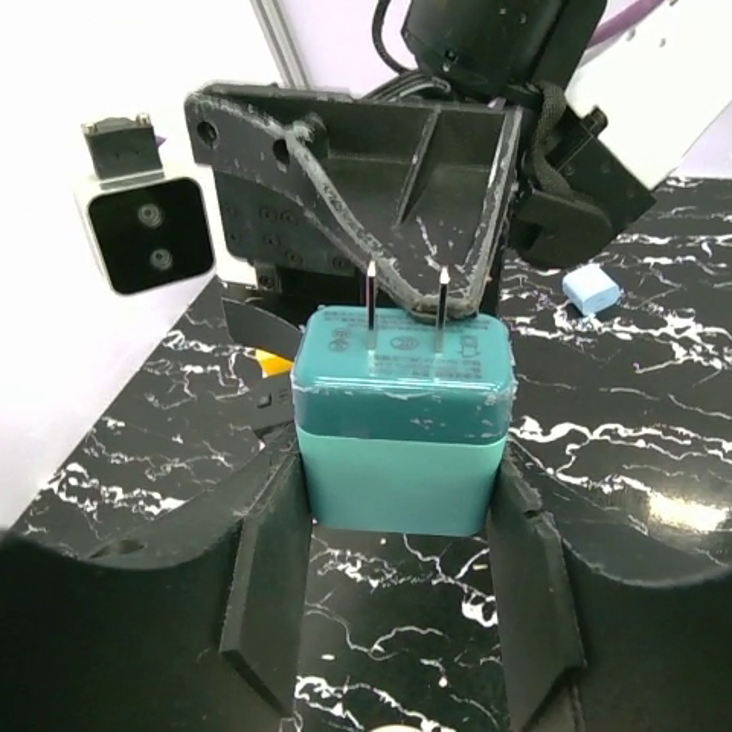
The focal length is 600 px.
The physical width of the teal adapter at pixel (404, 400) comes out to 3.9 cm.
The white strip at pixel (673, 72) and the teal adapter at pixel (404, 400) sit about 22.4 cm from each other.
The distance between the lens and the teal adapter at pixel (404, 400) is 10.6 cm.
